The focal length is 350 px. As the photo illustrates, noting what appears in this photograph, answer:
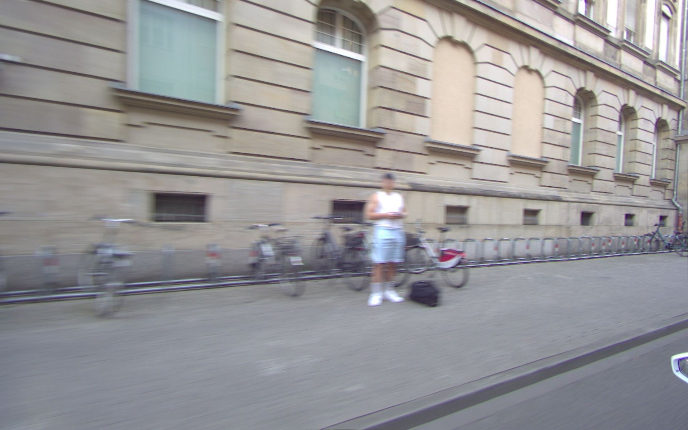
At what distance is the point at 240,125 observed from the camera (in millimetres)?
6755

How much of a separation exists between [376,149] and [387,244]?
12.0 feet

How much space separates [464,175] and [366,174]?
11.5 ft

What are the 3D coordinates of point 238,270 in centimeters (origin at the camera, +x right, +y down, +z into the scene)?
(-199, 94, 650)

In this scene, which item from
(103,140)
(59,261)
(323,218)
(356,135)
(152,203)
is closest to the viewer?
(59,261)

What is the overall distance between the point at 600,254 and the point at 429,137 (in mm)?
7804

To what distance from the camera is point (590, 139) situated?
44.4 feet

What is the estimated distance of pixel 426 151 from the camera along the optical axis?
9.17 meters

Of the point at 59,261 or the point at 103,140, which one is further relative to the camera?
the point at 103,140

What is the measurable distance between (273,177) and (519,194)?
7801 mm

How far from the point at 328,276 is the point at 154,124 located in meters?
3.97

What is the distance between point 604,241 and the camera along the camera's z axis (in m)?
12.8

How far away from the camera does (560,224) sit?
12.0m

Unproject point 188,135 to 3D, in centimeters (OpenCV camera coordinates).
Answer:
(-281, -141, 626)

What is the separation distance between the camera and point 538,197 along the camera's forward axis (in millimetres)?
11399

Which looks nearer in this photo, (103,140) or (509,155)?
(103,140)

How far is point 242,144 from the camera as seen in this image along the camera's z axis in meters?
6.70

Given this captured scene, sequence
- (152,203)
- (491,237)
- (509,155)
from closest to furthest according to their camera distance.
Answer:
(152,203), (491,237), (509,155)

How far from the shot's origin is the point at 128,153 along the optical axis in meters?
5.74

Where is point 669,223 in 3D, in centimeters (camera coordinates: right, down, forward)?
(1559, 26, 1702)

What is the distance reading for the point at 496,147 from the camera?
10610 millimetres

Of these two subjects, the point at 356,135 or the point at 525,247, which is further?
the point at 525,247

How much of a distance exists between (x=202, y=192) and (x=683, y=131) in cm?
2181
